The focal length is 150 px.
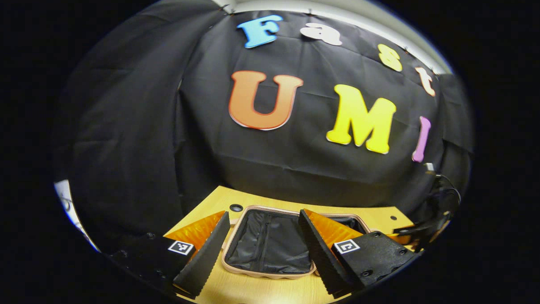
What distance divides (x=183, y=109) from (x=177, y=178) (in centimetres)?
36.9

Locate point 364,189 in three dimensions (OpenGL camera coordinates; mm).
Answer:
(450, -203, -541)

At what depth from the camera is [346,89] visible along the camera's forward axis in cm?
47.8

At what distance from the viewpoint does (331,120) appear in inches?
19.84

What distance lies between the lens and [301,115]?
0.512m

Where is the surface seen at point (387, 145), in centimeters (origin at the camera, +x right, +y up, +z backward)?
(54.5, 3.6, -48.9)

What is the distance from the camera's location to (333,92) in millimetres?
490

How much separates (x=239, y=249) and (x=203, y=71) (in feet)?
2.460

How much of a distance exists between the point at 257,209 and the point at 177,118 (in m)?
0.535

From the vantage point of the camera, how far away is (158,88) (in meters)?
0.384

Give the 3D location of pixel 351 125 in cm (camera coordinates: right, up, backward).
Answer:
(32.9, 11.9, -49.7)

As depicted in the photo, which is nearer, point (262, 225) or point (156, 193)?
point (262, 225)

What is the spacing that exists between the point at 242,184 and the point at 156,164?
407mm

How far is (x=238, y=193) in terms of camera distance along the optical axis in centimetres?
57.1

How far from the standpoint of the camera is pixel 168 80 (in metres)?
0.410

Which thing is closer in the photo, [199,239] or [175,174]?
[199,239]

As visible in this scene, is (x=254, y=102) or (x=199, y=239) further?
(x=254, y=102)

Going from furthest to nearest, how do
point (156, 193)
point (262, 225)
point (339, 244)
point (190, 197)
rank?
point (190, 197), point (156, 193), point (262, 225), point (339, 244)

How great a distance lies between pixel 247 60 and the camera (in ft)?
1.634

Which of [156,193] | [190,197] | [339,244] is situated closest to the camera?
[339,244]

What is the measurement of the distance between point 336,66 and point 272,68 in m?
0.287

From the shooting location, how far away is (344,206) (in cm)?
57.7

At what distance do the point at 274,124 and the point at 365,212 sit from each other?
25.58 inches
